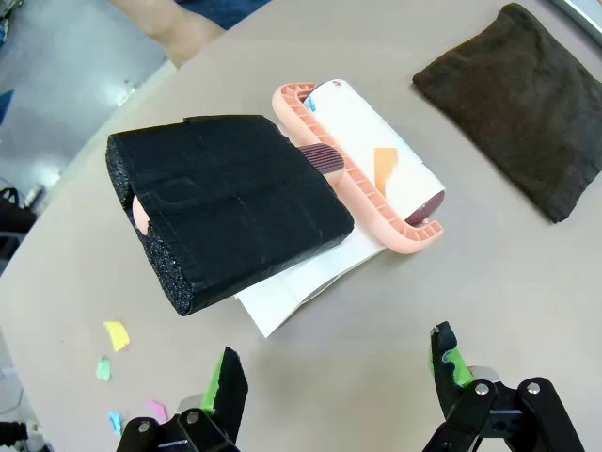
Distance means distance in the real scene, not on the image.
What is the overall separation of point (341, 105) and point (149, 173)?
0.435 ft

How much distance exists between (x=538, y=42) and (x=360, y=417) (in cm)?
35.2

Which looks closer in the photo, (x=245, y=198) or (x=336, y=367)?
(x=245, y=198)

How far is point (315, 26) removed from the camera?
28.3cm

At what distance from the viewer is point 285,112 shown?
200mm

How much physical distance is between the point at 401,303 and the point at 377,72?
18.7 centimetres

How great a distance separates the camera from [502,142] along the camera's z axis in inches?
8.82

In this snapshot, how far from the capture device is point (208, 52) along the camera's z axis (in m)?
0.30

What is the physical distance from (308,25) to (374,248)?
0.23m

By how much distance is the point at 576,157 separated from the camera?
20.4 centimetres

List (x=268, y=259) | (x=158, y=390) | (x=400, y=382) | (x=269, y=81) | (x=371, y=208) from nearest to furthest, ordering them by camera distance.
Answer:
1. (x=268, y=259)
2. (x=371, y=208)
3. (x=400, y=382)
4. (x=158, y=390)
5. (x=269, y=81)

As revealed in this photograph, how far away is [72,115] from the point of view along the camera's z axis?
1006mm

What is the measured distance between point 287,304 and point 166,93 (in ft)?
0.78

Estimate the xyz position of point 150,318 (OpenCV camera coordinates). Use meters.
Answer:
(-0.126, 0.073, 0.260)

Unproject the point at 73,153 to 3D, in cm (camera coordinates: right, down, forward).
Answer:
(-90.9, -31.3, 113.4)

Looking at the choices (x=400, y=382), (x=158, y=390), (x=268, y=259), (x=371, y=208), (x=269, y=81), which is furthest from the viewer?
(x=269, y=81)

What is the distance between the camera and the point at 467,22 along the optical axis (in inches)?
10.08

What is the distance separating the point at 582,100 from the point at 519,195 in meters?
0.12

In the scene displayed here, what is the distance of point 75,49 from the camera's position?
2.667 feet

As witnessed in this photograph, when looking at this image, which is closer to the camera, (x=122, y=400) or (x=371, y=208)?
(x=371, y=208)

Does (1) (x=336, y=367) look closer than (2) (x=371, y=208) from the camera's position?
No

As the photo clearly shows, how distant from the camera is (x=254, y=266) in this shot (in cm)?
11.5

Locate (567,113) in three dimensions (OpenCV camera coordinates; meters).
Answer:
(0.222, -0.098, 0.210)
